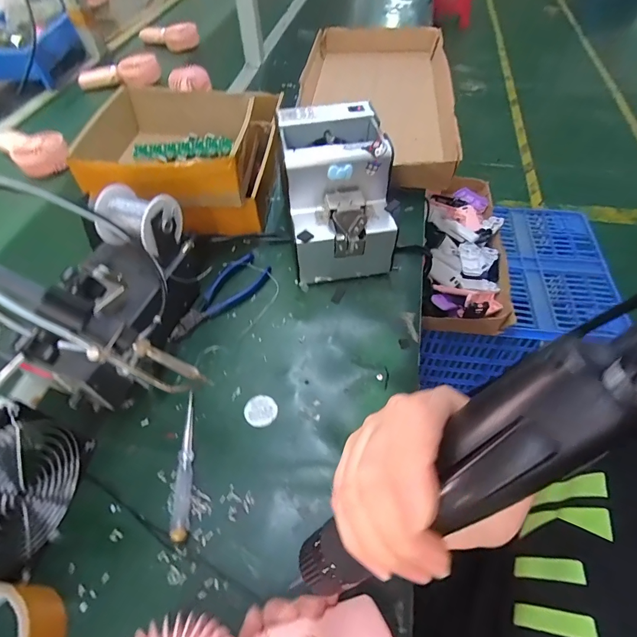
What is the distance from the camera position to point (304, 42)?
1.028m

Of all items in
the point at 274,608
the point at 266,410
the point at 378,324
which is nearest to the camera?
the point at 274,608

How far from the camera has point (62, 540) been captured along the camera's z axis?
33.1cm

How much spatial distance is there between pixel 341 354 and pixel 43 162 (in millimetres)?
610

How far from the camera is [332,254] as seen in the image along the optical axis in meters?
0.452

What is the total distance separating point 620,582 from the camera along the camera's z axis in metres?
0.195

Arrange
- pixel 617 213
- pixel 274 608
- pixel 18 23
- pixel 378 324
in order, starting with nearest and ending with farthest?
pixel 274 608 → pixel 378 324 → pixel 18 23 → pixel 617 213

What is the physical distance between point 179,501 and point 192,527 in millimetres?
26

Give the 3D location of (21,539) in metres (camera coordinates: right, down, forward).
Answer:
(-0.241, 0.179, 0.301)

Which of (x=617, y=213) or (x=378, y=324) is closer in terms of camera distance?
(x=378, y=324)

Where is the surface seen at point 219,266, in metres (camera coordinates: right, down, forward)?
(-0.139, -0.072, 0.520)

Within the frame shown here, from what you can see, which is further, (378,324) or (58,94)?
(58,94)

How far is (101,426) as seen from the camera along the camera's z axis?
0.389m

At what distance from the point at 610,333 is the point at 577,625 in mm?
816

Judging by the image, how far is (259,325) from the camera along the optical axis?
45.8 cm

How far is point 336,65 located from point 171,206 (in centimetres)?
76.8

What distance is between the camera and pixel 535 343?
0.870 m

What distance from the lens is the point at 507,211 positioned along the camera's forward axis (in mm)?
1039

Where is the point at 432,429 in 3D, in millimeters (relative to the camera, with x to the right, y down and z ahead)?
(46, 45, 151)

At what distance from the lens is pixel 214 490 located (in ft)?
1.159

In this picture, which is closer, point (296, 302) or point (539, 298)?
point (296, 302)

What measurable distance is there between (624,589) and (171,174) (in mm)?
519

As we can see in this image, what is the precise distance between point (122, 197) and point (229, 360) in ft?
0.696
